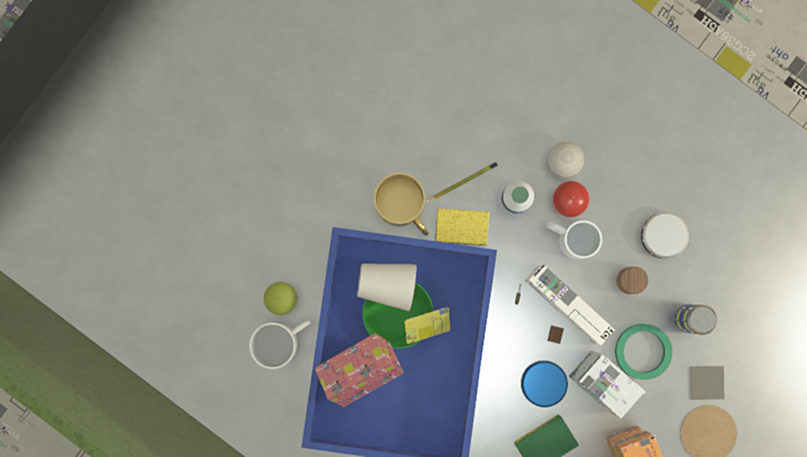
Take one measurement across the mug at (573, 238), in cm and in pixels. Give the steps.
Actual span ≈ 6.3 cm
Endpoints: (573, 224), (574, 258)
Span in the image = sqrt((574 - 573)^2 + (258 - 224)^2) = 34 px
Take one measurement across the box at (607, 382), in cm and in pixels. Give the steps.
Actual span ≈ 6.8 cm
Endpoints: (593, 398), (619, 369)
Span in the image = sqrt((619 - 593)^2 + (398 - 369)^2) = 39 px
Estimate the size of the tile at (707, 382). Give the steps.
Actual span ≈ 5.9 cm
Endpoints: (707, 367), (707, 399)
Span in the image = 399 - 367 = 32 px
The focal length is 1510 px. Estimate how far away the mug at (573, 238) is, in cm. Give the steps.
Depth = focal length * actual span / span in the image = 1510 * 6.3 / 34 = 279.8 cm
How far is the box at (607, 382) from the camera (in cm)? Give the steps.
Depth = focal length * actual span / span in the image = 1510 * 6.8 / 39 = 263.3 cm
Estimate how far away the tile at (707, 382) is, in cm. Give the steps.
Depth = focal length * actual span / span in the image = 1510 * 5.9 / 32 = 278.4 cm
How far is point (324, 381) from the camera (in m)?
2.693
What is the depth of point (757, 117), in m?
2.804
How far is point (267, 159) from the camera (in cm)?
280.0
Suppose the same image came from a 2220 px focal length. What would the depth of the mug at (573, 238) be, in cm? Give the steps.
Depth = focal length * actual span / span in the image = 2220 * 6.3 / 34 = 411.4 cm
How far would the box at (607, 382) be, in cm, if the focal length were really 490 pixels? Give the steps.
Depth = focal length * actual span / span in the image = 490 * 6.8 / 39 = 85.4 cm
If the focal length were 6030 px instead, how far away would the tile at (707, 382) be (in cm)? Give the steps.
Depth = focal length * actual span / span in the image = 6030 * 5.9 / 32 = 1111.8 cm
